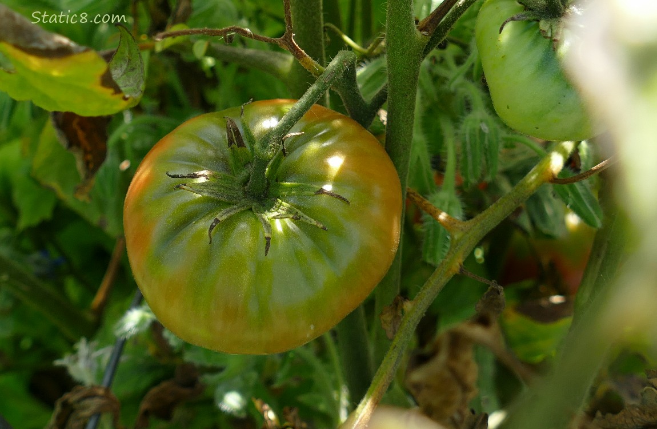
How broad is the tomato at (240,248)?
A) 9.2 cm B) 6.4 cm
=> A
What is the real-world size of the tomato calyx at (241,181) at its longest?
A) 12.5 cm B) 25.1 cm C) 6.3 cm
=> C
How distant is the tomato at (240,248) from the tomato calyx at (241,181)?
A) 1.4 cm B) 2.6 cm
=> B
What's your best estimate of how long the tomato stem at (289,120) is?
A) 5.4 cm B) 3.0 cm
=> A
